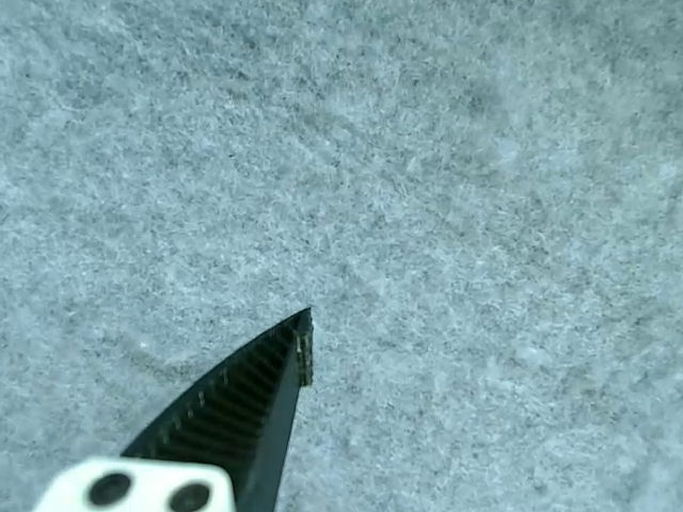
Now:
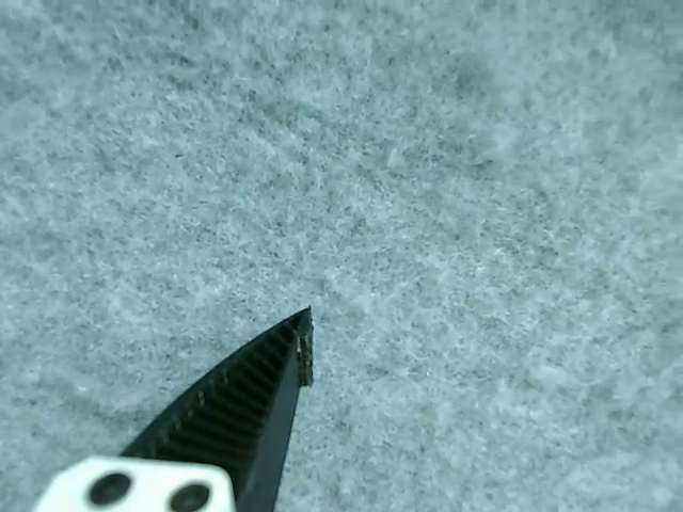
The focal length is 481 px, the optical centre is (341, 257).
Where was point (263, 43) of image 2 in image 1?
[308, 63]
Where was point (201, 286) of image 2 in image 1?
[242, 265]
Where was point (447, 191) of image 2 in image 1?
[456, 195]
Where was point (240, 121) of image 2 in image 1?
[285, 128]
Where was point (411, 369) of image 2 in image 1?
[415, 344]
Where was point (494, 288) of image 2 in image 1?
[491, 279]
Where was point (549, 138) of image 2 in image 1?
[547, 153]
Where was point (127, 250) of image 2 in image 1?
[183, 231]
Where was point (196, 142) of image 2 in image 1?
[247, 144]
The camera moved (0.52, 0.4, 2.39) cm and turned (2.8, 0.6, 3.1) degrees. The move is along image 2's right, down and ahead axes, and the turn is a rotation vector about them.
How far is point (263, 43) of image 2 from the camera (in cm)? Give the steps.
Match in image 1: (308, 63)
Lens distortion: small
Without the rotation = (308, 63) rotated by (-2.8, -0.6, -3.1) degrees = (294, 92)
Disparity in y = 92 − 43 = 49 px
Pixels from centre = 92 − 257 = -165 px
Depth = (focal length × move down − pixels from centre × move ahead) ÷ disparity = (481 × 0.4 − (-165) × 2.39) ÷ 49 = (192.4 − (-394.35)) ÷ 49 = 586.75 ÷ 49 = 12.0 cm
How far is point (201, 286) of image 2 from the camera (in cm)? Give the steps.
Match in image 1: (242, 265)
Lens distortion: small
Without the rotation = (242, 265) rotated by (-2.8, -0.6, -3.1) degrees = (238, 294)
Disparity in x = 238 − 201 = 37 px
Pixels from centre = 238 − 341 = -103 px
Depth = (focal length × move right − pixels from centre × move ahead) ÷ disparity = (481 × 0.52 − (-103) × 2.39) ÷ 37 = (250.12 − (-246.17)) ÷ 37 = 496.29 ÷ 37 = 13.4 cm
